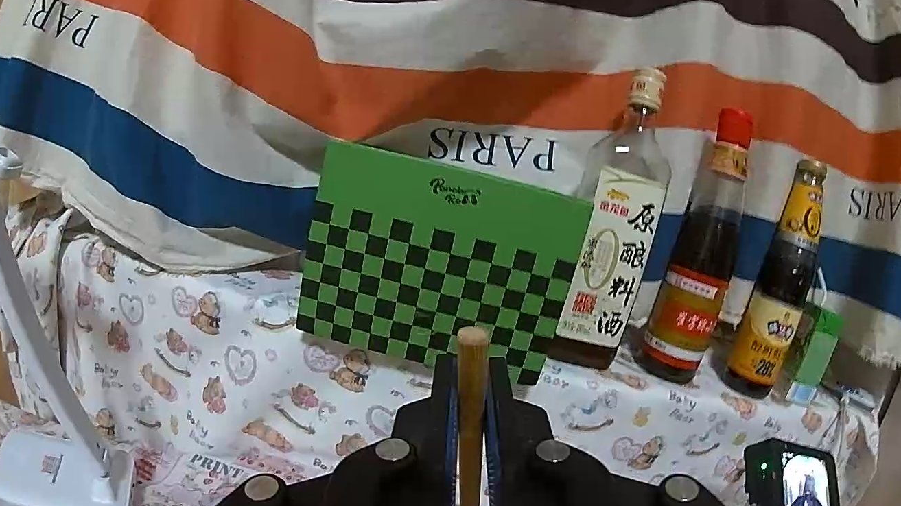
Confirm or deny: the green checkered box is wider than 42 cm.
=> no
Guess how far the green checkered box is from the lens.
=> 26.4 cm
